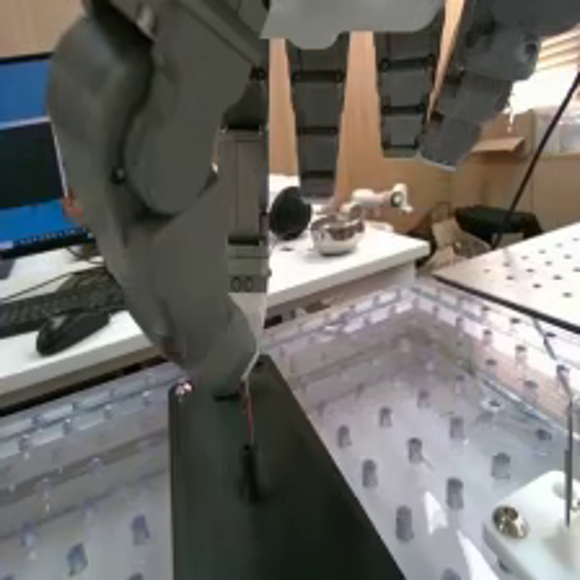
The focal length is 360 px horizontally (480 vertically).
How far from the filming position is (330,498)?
0.460 ft

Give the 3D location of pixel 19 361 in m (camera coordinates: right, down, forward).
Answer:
(-0.408, 0.081, 0.522)

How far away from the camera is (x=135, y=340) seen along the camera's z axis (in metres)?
0.537

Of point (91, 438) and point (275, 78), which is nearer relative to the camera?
point (91, 438)

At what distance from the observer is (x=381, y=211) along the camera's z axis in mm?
2940

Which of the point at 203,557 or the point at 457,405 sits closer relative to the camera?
the point at 203,557

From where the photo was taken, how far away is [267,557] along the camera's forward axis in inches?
4.86

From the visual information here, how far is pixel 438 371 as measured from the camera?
0.747 ft

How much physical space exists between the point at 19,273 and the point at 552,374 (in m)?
1.335

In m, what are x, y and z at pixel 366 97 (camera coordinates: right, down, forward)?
(0.555, -1.107, 2.709)

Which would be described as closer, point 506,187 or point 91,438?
point 91,438

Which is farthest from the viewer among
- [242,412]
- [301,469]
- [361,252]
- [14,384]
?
[361,252]

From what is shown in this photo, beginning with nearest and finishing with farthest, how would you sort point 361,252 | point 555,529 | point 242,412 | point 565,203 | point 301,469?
point 555,529
point 301,469
point 242,412
point 361,252
point 565,203

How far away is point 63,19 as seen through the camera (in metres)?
2.141

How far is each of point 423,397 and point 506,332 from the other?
0.084 m

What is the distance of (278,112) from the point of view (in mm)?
2415

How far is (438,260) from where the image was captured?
224.6 centimetres

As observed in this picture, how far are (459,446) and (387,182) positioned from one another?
2.899m

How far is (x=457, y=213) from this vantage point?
244.8cm

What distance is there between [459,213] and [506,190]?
46.4cm

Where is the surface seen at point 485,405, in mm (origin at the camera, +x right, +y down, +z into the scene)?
(106, 49, 196)

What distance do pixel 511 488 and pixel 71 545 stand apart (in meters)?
0.198

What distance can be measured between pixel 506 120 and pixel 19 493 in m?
3.153
